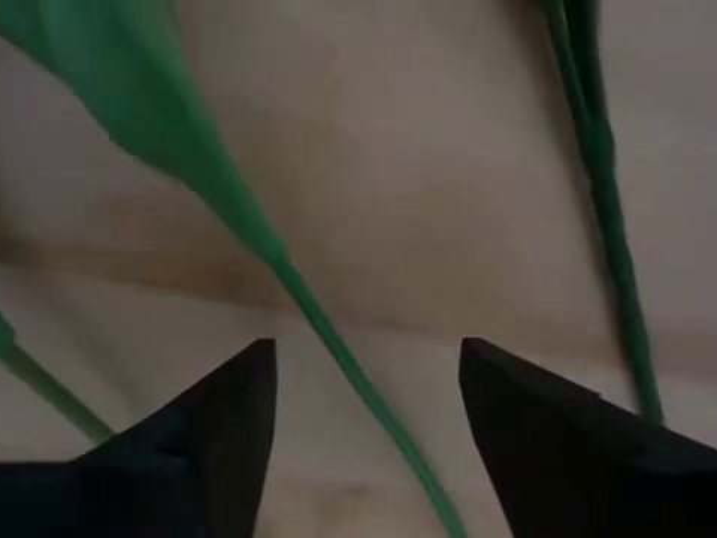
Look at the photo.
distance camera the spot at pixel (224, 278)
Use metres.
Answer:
0.120 m.
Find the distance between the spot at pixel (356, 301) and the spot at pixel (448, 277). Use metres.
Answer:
The distance is about 0.026 m.
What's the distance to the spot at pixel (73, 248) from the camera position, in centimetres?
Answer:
Its depth is about 11.2 cm.
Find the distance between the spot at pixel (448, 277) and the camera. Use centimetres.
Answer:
Depth: 13.1 cm.
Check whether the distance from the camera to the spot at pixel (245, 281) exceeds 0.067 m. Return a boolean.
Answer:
true
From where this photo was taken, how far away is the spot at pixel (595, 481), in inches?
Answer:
2.4 in.
